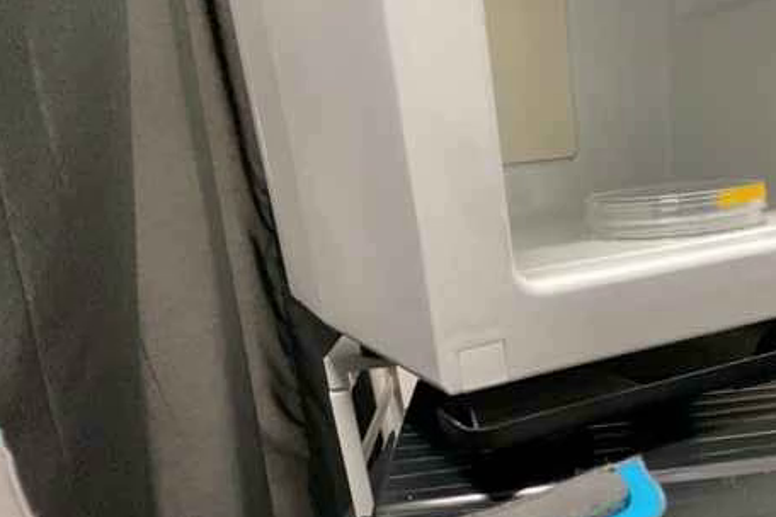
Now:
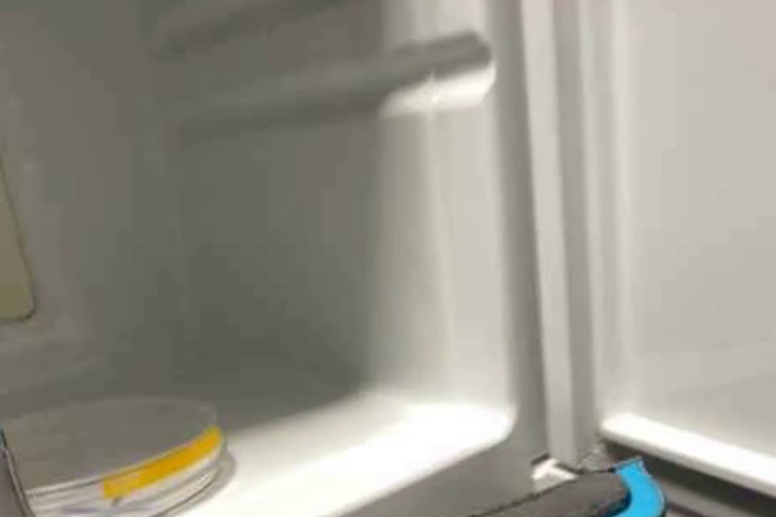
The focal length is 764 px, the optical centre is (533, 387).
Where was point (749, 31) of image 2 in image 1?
out of view
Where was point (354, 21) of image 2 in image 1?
out of view
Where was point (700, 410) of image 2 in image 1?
out of view
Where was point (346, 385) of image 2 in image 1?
out of view
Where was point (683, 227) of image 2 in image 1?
out of view
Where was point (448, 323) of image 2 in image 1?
out of view
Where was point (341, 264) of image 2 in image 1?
out of view
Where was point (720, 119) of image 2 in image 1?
out of view
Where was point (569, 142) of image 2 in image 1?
out of view
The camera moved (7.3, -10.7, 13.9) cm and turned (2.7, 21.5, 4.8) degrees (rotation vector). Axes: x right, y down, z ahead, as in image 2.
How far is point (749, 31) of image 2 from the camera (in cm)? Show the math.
Match in image 1: out of view, so can't triangulate
Depth ≈ 20.9 cm
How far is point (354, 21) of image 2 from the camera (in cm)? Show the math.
Match in image 1: out of view, so can't triangulate
Depth ≈ 32.7 cm
